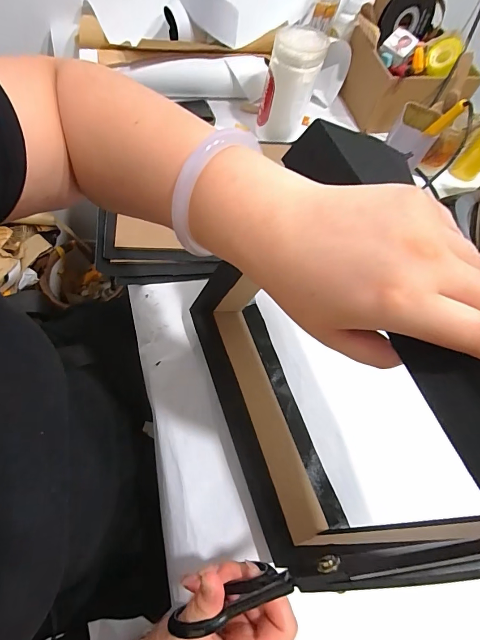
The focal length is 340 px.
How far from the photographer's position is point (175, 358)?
17.24 inches

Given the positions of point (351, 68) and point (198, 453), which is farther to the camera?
point (351, 68)

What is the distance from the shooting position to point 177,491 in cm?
35.6

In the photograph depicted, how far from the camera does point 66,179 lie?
0.928 feet

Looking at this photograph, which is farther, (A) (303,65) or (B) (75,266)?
(B) (75,266)

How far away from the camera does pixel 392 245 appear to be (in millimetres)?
186

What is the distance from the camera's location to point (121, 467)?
0.43 m

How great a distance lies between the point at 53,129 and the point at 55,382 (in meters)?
0.20

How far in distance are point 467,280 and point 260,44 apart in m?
0.69

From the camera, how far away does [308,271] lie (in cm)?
19.8

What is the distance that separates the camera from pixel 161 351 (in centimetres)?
43.3

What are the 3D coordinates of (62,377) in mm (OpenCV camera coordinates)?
(-164, 54, 287)

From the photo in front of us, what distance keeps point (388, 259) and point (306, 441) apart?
287mm

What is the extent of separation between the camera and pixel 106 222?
48.7 centimetres

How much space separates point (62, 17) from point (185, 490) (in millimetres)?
970

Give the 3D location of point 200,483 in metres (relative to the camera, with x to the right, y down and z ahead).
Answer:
(-0.046, 0.185, 0.360)

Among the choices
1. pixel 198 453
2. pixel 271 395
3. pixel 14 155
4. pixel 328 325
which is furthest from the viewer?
pixel 271 395

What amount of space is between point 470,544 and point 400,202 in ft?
0.59

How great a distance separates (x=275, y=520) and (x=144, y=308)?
0.31 m

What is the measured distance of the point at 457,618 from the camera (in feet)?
1.24

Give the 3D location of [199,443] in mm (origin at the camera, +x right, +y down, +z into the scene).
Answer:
(-50, 148, 383)

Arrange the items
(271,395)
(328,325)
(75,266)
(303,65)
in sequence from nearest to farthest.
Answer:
(328,325)
(271,395)
(303,65)
(75,266)

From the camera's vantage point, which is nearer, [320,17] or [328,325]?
[328,325]
